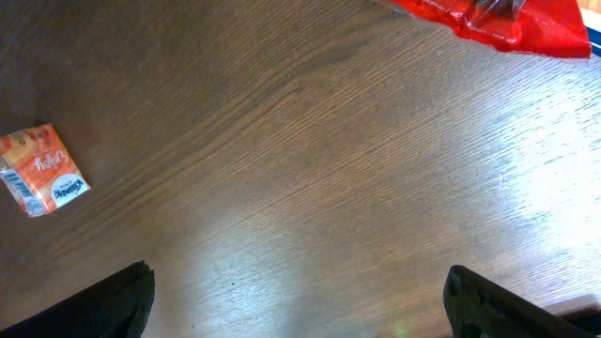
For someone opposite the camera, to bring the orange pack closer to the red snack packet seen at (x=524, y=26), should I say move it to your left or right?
Left
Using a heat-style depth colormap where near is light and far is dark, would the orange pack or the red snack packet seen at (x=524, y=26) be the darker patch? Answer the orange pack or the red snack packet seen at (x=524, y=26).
The orange pack
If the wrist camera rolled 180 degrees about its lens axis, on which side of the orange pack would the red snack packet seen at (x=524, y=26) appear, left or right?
Left
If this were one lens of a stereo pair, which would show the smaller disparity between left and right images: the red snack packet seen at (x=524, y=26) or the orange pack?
The orange pack
